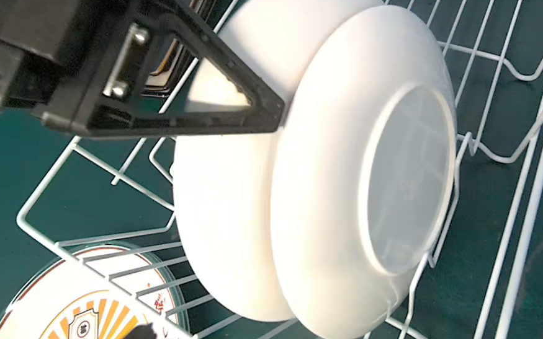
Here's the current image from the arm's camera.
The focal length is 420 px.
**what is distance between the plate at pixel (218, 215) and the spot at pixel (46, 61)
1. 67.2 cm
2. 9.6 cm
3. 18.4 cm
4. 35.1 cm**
2

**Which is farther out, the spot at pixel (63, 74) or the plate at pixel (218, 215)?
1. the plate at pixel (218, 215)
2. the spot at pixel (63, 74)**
1

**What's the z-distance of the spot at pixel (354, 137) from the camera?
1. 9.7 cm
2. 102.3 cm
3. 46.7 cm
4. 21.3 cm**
4

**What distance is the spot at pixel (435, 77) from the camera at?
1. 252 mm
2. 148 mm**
1

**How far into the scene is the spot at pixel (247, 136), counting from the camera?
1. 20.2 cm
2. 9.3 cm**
1

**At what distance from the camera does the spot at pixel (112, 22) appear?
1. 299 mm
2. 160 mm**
2

